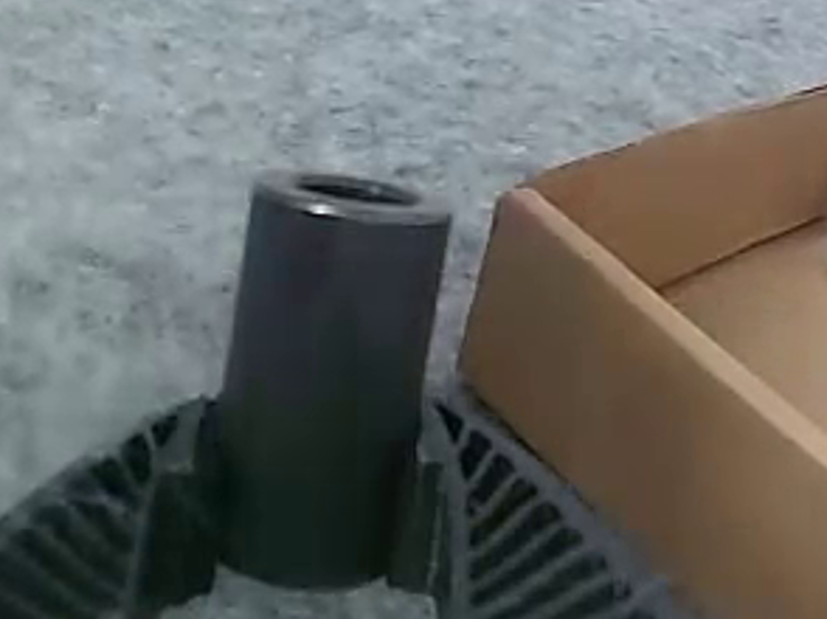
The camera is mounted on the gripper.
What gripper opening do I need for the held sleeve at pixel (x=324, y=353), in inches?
0.7 inches

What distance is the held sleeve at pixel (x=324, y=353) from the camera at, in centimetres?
11.7 centimetres

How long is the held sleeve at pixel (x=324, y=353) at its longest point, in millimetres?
40 millimetres

